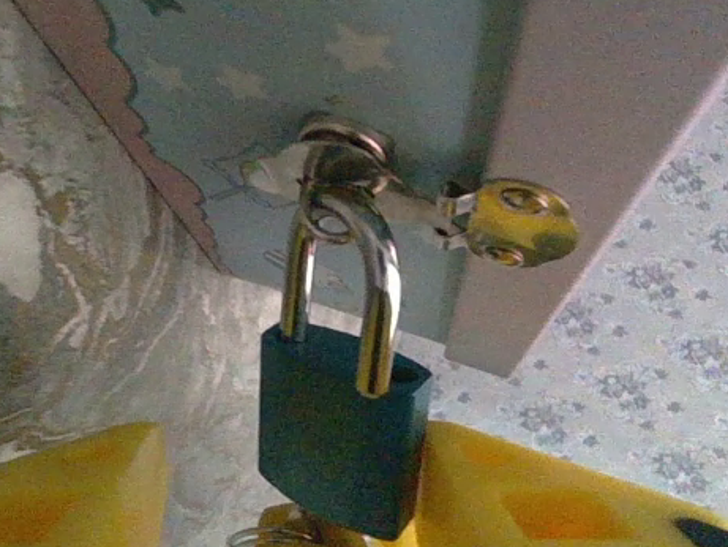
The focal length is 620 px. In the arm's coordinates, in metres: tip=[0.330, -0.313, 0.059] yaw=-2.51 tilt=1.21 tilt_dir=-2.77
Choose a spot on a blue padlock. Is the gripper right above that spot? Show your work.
Blue padlock: pixel (341, 429)
Going straight down, the gripper lands at: (286, 457)
Gap right in the image: about 0.001 m
Gap up in the image: about 0.009 m
Image right, in the arm's axes = (cos(yaw), sin(yaw)) = (cos(-2.51), sin(-2.51)) = (-0.807, -0.590)
Image up, in the arm's axes = (-sin(yaw), cos(yaw)) = (0.590, -0.807)
Move = gap right * image right + gap up * image up = 0.001 * (-0.807, -0.590) + 0.009 * (0.590, -0.807) = (0.005, -0.008) m
New position = tip + move = (0.330, -0.313) + (0.005, -0.008) = (0.335, -0.321) m
Length of the move = sqrt(0.005^2 + (-0.008)^2) = 0.009 m
Lined up (within 0.02 m)? 0.009 < 0.02, so yes
